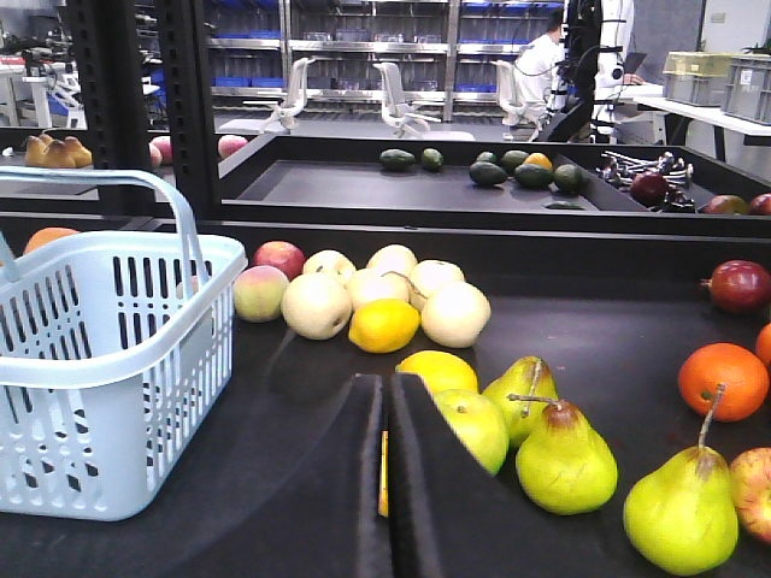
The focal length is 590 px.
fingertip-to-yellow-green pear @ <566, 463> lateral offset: Right by 14 cm
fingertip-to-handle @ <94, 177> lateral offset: Left by 21 cm
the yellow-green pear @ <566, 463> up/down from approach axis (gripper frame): Down by 22 cm
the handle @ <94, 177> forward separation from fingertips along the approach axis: 35 cm
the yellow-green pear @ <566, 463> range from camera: 45 cm
